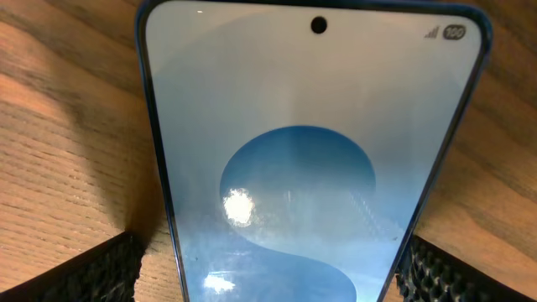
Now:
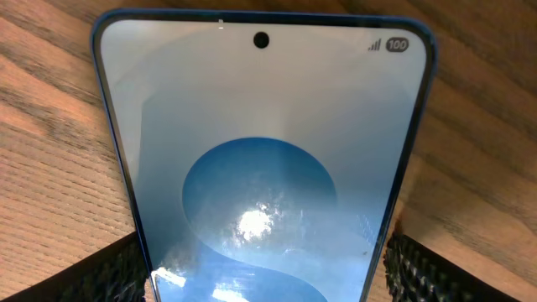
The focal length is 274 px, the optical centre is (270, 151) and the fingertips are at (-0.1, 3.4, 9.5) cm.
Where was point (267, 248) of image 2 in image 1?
[299, 235]
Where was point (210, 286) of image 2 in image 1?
[239, 274]
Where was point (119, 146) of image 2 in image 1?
[155, 135]
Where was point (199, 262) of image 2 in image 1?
[230, 251]
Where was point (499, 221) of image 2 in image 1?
[519, 207]
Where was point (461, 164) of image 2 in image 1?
[492, 153]
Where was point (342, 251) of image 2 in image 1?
[373, 237]
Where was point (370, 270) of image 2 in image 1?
[398, 254]
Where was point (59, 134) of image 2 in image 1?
[89, 122]
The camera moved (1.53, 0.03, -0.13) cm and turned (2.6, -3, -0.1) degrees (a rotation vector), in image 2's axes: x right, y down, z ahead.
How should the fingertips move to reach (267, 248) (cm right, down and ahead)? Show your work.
Same point in image 1: (299, 235)
Lens distortion: small
Corrected for the turn = (299, 235) rotated by (-2.6, 3, 0.1) degrees = (314, 250)
Disparity in x = 314 - 267 = 47 px
Pixels from centre = 314 - 270 = 44 px
Depth = (focal length · move right - pixels from centre · move ahead) / disparity = (274 · 1.53 - 44 · (-0.13)) / 47 = (419.22 - (-5.72)) / 47 = 424.94 / 47 = 9.0 cm
Right of the camera = (x - centre x) · depth / focal length = (267 - 270) · 9.0 / 274 = -0.1 cm
Down from the camera = (y - centre y) · depth / focal length = (248 - 151) · 9.0 / 274 = 3.2 cm
From the fingertips = (right, down, depth) - fingertips = (-0.1, 3.2, 9.0) - (-0.1, 3.4, 9.5) = (0.0, -0.2, -0.5) cm
Between the fingers? yes
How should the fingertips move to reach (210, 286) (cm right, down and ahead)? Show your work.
Same point in image 1: (239, 274)
Lens distortion: small
Corrected for the turn = (239, 274) rotated by (-2.6, 3, 0.1) degrees = (253, 289)
Disparity in x = 253 - 210 = 43 px
Pixels from centre = 253 - 270 = -17 px
Depth = (focal length · move right - pixels from centre · move ahead) / disparity = (274 · 1.53 - (-17) · (-0.13)) / 43 = (419.22 - 2.21) / 43 = 417.01 / 43 = 9.7 cm
Right of the camera = (x - centre x) · depth / focal length = (210 - 270) · 9.7 / 274 = -2.1 cm
Down from the camera = (y - centre y) · depth / focal length = (286 - 151) · 9.7 / 274 = 4.8 cm
From the fingertips = (right, down, depth) - fingertips = (-2.1, 4.8, 9.7) - (-0.1, 3.4, 9.5) = (-2.0, 1.4, 0.2) cm
Between the fingers? maybe
